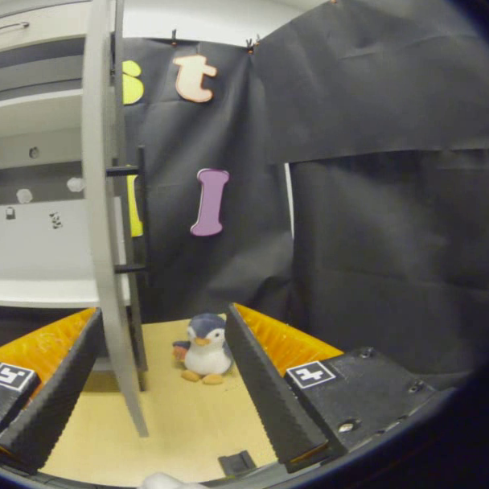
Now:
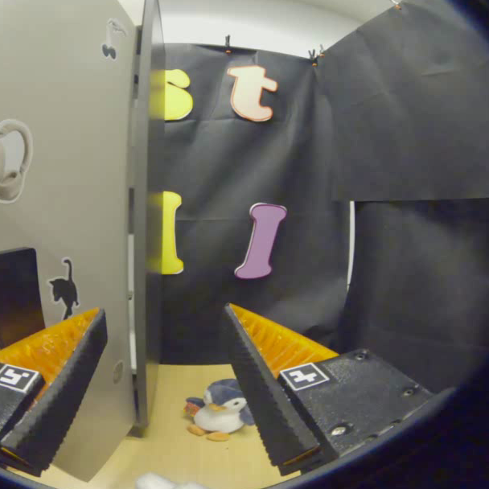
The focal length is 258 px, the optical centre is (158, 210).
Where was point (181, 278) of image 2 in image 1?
[145, 238]
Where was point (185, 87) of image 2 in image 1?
[136, 75]
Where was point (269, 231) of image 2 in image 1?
[215, 192]
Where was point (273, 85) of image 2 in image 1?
[213, 71]
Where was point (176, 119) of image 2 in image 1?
[130, 103]
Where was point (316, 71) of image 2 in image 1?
[251, 58]
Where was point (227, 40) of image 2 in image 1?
[173, 33]
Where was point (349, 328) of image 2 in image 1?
[301, 274]
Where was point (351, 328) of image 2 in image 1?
[303, 274]
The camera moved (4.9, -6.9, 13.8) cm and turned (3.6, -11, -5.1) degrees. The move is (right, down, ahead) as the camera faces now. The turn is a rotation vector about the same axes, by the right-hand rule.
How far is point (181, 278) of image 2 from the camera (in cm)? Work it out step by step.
Match in image 1: (145, 238)
Lens distortion: too large to triangulate
Depth by eye ≈ 83.8 cm
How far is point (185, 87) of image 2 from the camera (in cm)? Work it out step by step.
Match in image 1: (136, 75)
Lens distortion: too large to triangulate
Depth by eye ≈ 82.8 cm
